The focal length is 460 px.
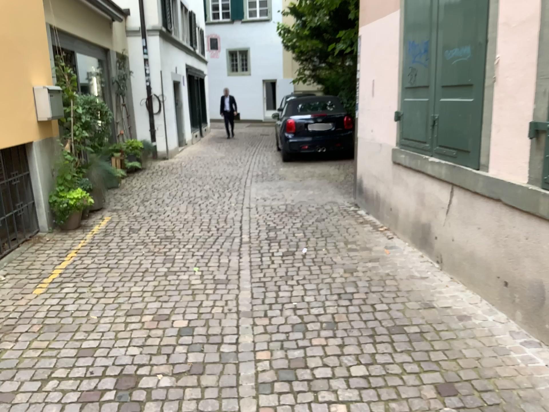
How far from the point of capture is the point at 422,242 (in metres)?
4.08

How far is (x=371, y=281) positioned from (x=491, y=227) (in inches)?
38.2

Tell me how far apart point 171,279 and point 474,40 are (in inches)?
111

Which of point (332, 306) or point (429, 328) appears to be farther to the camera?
point (332, 306)

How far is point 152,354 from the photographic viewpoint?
265 centimetres

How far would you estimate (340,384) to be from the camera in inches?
92.5

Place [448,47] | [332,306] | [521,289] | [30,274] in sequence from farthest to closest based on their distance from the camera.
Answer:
1. [30,274]
2. [448,47]
3. [332,306]
4. [521,289]

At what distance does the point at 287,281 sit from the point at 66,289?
170 cm

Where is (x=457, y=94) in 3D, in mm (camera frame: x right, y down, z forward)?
(1364, -815, 3365)

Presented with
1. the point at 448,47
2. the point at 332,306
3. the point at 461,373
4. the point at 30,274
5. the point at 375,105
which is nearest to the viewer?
the point at 461,373

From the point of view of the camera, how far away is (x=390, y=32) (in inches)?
177

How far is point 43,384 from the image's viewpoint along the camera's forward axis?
7.76 ft

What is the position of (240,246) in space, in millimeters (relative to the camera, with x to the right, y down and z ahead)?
(-291, 398, 4531)

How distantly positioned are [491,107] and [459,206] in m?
0.78

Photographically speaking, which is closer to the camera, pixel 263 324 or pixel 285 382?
pixel 285 382

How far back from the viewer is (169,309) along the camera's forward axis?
321cm

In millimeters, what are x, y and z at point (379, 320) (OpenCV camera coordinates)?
(708, 732, 2975)

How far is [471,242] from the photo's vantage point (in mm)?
3264

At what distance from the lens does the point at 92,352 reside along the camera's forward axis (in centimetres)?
268

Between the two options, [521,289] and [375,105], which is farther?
[375,105]

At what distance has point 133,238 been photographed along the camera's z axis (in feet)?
15.9

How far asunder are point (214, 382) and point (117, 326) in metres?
0.91

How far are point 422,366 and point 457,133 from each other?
178 cm
